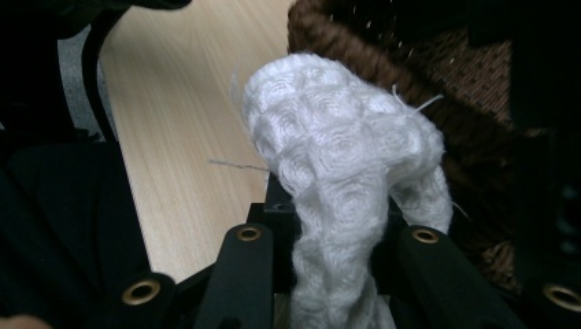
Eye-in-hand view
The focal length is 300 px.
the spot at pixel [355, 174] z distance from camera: 6.7 cm.
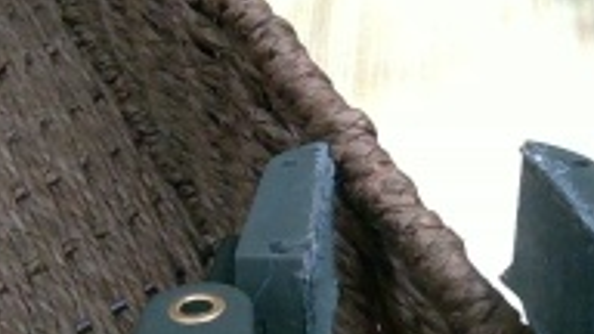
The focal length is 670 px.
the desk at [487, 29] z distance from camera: 29.9 cm.
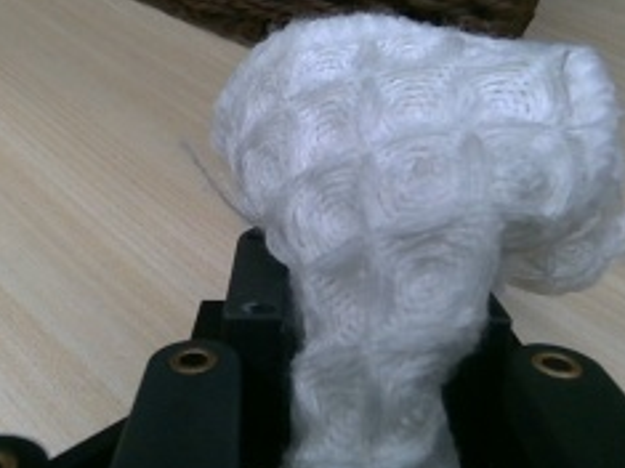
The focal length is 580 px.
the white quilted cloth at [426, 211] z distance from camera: 7.3 cm.
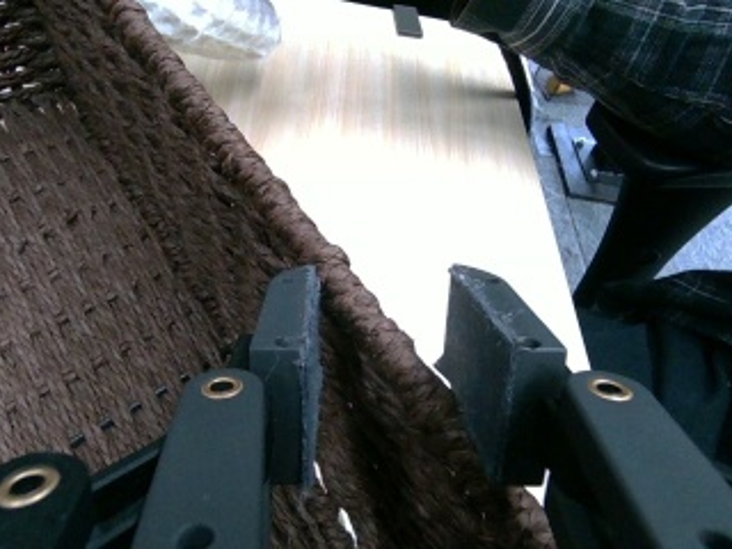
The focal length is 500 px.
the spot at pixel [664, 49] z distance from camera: 29.9 cm.
